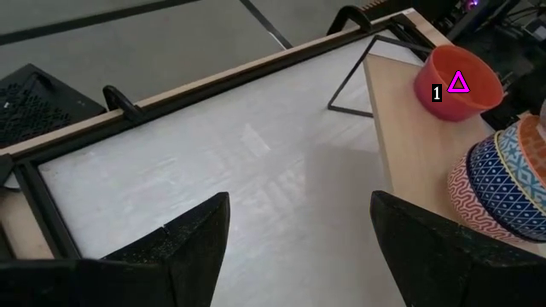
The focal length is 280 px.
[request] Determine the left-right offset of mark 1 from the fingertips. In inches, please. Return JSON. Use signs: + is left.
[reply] {"left_in": -10.9}
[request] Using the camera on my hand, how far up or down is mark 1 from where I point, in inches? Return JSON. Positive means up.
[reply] {"up_in": 0.8}
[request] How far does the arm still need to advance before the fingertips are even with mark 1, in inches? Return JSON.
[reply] {"answer_in": 13.8}
